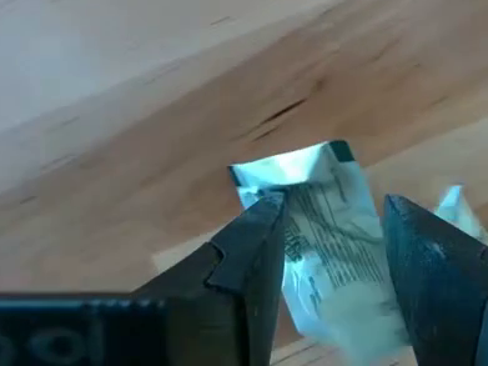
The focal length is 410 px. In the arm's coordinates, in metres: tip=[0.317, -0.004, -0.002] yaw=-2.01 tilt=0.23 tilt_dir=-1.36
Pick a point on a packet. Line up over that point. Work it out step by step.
Packet: pixel (337, 279)
Going straight down, the gripper lands at: (340, 215)
Gap right in the picture ≈ -0.002 m
Gap up in the picture ≈ -0.015 m
Picture right, in the arm's axes = (cos(yaw), sin(yaw)) = (cos(-2.01), sin(-2.01)) = (-0.425, -0.905)
Picture up, in the arm's axes = (-sin(yaw), cos(yaw)) = (0.905, -0.425)
Move = gap right × picture right + gap up × picture up = -0.002 × (-0.425, -0.905) + (-0.015) × (0.905, -0.425) = (-0.013, 0.008) m
Target = tip + move = (0.317, -0.004) + (-0.013, 0.008) = (0.304, 0.004) m
Distance to move = √((-0.013)² + 0.008²) = 0.015 m
Lined up before moving (within 0.02 m)? 0.015 < 0.02, so yes
